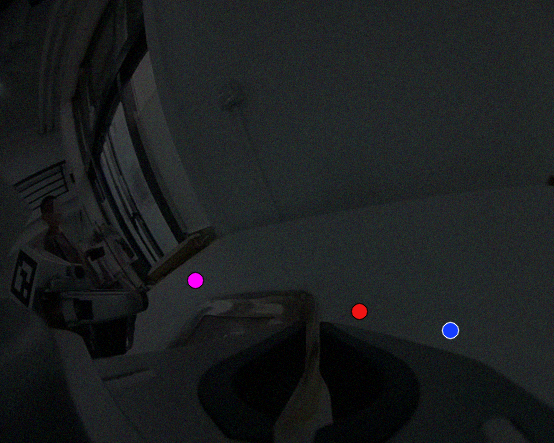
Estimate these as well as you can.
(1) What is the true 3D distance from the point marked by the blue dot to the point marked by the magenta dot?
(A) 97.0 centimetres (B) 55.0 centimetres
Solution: B
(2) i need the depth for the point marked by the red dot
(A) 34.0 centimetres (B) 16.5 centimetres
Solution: B
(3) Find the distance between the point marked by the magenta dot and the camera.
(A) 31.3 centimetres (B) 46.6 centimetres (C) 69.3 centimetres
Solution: B
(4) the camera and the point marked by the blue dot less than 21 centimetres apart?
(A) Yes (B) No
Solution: A
